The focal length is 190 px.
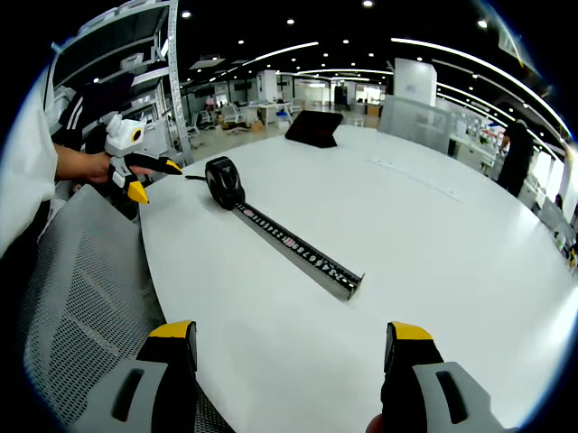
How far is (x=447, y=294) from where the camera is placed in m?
0.17

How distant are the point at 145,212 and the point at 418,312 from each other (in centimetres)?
52.0

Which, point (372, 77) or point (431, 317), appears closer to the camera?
point (431, 317)

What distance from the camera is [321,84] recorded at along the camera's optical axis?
456.1 cm

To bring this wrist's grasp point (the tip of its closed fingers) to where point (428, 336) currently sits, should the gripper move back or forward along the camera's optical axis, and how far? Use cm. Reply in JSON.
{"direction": "back", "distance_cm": 5.0}

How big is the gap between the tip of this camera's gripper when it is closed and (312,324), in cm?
5.5

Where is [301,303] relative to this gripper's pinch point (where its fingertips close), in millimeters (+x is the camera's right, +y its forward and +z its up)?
(6, 61, -14)

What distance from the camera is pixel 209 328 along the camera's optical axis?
163 mm

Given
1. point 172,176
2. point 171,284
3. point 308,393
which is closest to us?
point 308,393

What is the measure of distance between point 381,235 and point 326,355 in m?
0.18

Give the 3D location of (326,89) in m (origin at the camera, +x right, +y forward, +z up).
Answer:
(1.056, 4.621, 4.262)

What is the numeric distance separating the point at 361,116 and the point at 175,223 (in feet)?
18.34

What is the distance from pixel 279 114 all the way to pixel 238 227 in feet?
15.86

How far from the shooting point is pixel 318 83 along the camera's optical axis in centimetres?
455.1

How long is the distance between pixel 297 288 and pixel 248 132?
421.5 cm

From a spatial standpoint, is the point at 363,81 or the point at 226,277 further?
the point at 363,81

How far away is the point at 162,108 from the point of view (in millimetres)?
979

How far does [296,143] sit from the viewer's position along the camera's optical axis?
0.60 m

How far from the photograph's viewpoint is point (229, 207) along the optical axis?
0.32 meters

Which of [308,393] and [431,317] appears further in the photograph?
[431,317]

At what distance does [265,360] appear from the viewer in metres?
0.14

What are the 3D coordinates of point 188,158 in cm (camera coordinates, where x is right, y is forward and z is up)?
(-58.6, 92.0, 40.6)

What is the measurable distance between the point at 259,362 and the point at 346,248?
171mm

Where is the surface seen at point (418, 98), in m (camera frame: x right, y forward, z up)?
(3.279, 3.254, 3.393)

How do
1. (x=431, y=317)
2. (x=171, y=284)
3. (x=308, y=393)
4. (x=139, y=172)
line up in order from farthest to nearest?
(x=139, y=172) → (x=171, y=284) → (x=431, y=317) → (x=308, y=393)

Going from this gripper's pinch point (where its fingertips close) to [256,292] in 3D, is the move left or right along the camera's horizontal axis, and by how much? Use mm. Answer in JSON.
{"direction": "left", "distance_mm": 42}

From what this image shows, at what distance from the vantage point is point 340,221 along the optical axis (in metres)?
0.28
